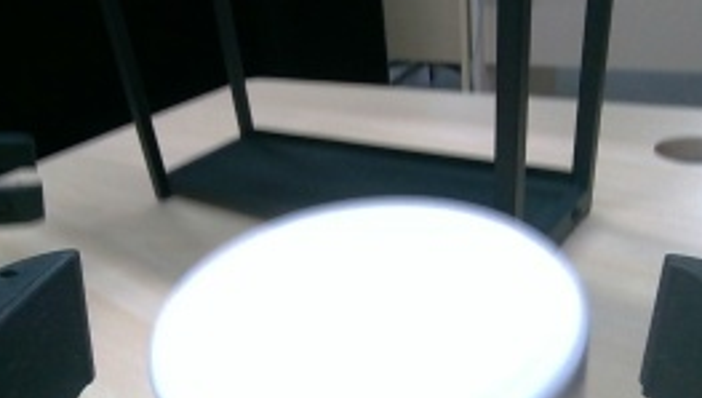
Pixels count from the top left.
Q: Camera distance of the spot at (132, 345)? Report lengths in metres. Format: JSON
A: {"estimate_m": 0.32}
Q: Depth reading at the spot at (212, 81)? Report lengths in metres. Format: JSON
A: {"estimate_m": 1.38}
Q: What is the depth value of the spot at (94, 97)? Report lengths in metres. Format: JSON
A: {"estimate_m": 1.25}
